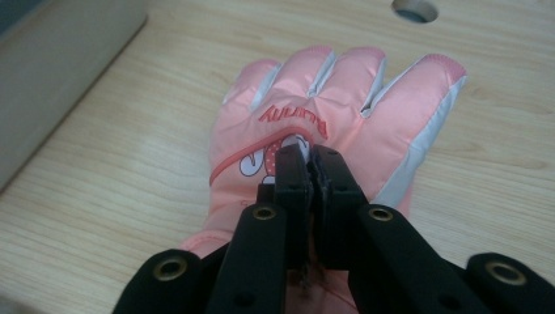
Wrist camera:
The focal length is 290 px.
How big is the depth gap between the spot at (115, 255) and the spot at (351, 192)?
Approx. 95 millimetres.

Taking the spot at (293, 156) as the reference, how far behind it is the spot at (177, 98) in depth?
Approx. 131 millimetres.

I'd like to know the distance between the spot at (156, 85) and the spot at (177, 98).
Approx. 24 millimetres.

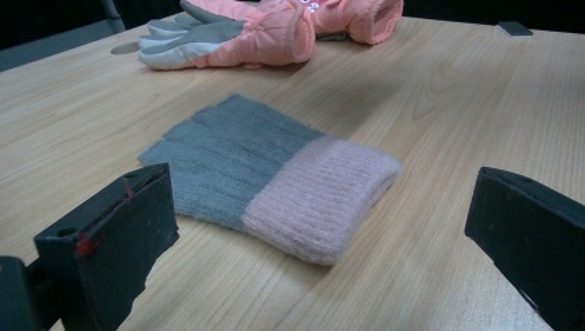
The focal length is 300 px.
Taking the spot at (479, 251) as the reference, how far behind it is the matching knit glove near (276, 171) in depth?
Approx. 31 millimetres.

I'd like to know the distance between the matching knit glove near (276, 171) and the spot at (304, 202).
Approx. 30 millimetres.

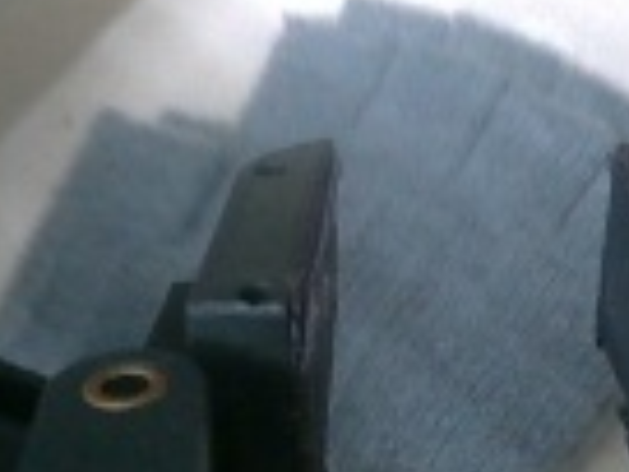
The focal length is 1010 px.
I'd like to know the distance between the spot at (589, 57) and the glove near (413, 67).
Approx. 35 millimetres.

